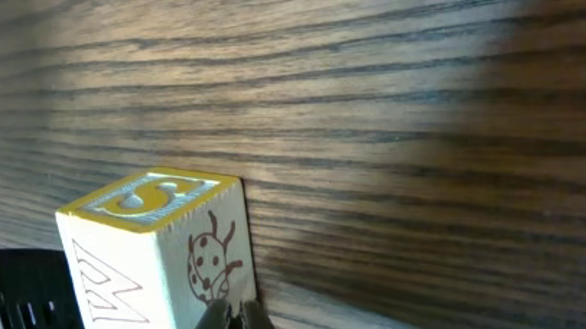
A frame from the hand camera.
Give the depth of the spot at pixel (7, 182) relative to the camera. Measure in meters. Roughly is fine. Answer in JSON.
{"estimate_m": 0.16}
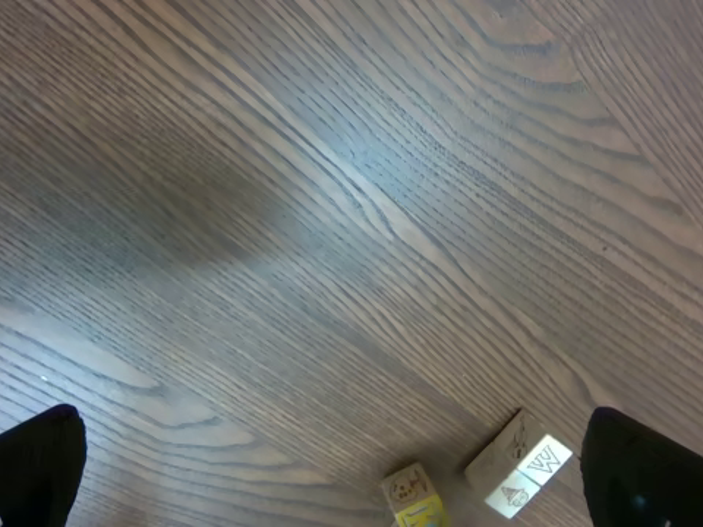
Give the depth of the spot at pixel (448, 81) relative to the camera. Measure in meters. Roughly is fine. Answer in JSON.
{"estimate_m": 0.25}
